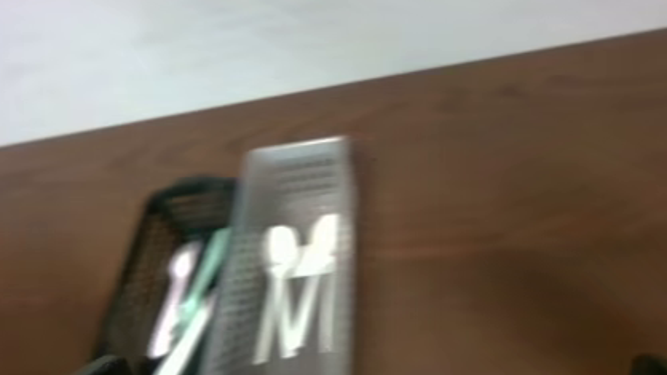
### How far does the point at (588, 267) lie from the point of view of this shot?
About 20.9 in

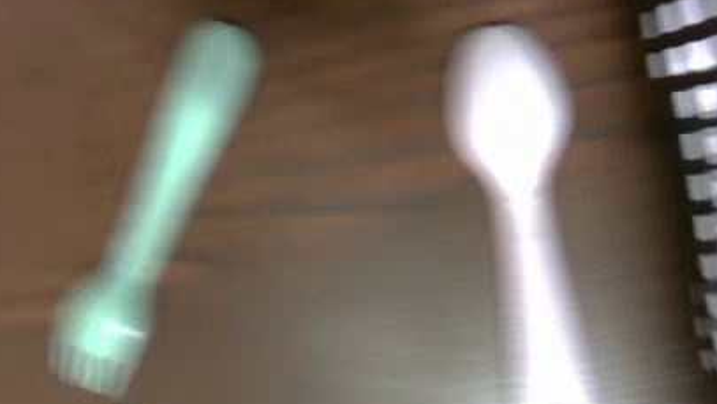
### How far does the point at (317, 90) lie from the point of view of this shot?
About 8.3 in

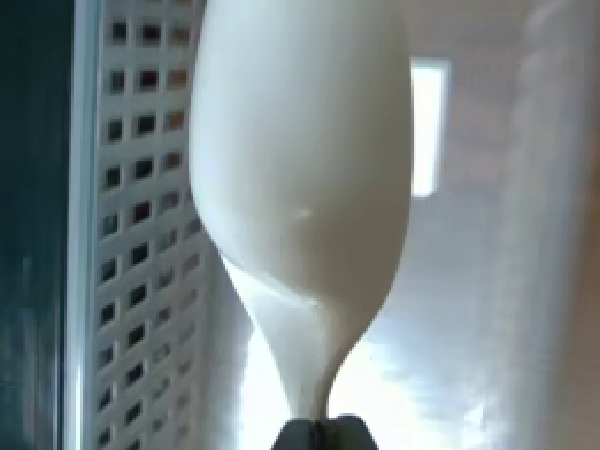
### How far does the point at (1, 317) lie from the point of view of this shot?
About 12.1 in

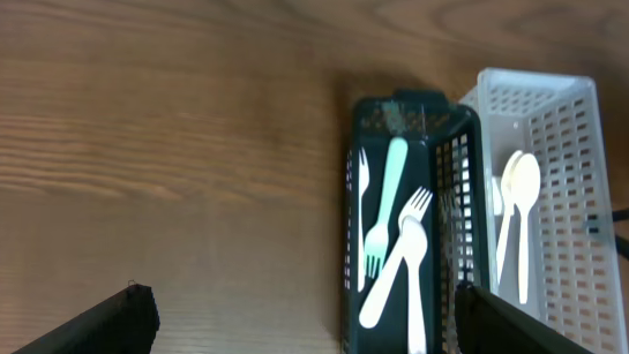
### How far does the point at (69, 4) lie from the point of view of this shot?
About 16.0 in

